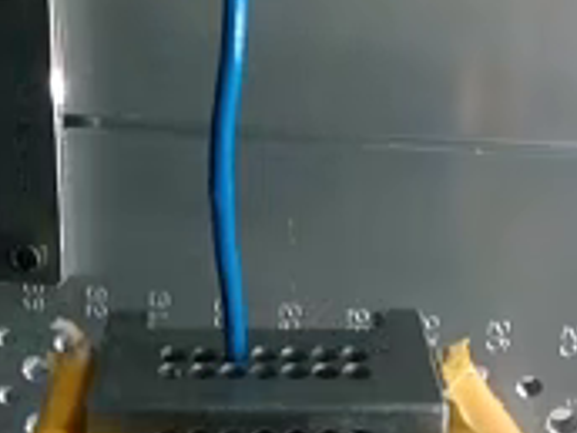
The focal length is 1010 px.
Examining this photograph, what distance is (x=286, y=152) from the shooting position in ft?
0.930

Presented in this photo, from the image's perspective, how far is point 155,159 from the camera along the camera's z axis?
0.950 feet

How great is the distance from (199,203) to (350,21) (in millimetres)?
67

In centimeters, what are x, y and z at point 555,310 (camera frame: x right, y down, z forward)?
(7.4, 2.6, 28.4)

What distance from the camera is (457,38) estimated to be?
26.8 cm

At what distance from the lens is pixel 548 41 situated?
265mm

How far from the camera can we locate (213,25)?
0.277m

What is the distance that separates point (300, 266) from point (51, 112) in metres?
0.084

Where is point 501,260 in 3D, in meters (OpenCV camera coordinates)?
(0.059, 0.012, 0.283)

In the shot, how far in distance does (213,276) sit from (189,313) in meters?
0.015

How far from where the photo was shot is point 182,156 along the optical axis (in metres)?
0.288

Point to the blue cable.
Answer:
(229,119)

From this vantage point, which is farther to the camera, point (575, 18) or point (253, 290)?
point (253, 290)

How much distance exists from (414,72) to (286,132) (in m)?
0.038

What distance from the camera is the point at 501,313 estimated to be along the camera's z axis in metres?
0.287

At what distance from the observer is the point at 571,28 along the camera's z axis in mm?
264

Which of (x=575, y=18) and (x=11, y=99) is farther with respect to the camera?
(x=11, y=99)
